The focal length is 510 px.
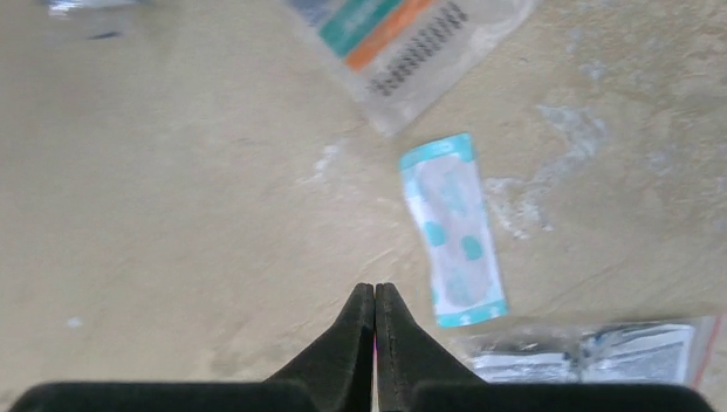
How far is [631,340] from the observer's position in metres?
0.230

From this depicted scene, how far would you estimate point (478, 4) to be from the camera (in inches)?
7.50

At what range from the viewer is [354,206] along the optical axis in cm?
22.4

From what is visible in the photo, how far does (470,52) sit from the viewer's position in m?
0.197

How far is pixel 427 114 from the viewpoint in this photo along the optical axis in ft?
0.678

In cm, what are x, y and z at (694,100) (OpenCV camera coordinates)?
(12.9, -4.1, 19.5)

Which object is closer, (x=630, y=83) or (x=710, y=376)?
(x=630, y=83)

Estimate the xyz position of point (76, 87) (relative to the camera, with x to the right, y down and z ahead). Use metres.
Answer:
(-0.118, -0.049, 0.216)

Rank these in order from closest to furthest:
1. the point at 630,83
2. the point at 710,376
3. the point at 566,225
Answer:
the point at 630,83 < the point at 566,225 < the point at 710,376

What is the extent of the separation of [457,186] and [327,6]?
0.285 feet

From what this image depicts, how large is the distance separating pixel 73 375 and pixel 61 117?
14.3 cm

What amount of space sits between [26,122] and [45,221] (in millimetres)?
47

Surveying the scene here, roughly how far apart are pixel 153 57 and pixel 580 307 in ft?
0.703

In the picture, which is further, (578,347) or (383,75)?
(578,347)

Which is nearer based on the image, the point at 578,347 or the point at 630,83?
the point at 630,83

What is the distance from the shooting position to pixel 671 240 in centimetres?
21.6

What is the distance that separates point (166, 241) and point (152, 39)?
0.089 m

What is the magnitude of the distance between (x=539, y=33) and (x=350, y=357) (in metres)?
0.154

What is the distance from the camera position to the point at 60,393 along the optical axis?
1.35 inches

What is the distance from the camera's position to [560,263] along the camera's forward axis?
0.225 metres

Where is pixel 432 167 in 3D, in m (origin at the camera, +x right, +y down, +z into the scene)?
(0.029, -0.016, 0.212)

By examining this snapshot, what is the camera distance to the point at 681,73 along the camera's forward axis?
7.55 inches

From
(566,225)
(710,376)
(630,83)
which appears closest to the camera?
(630,83)
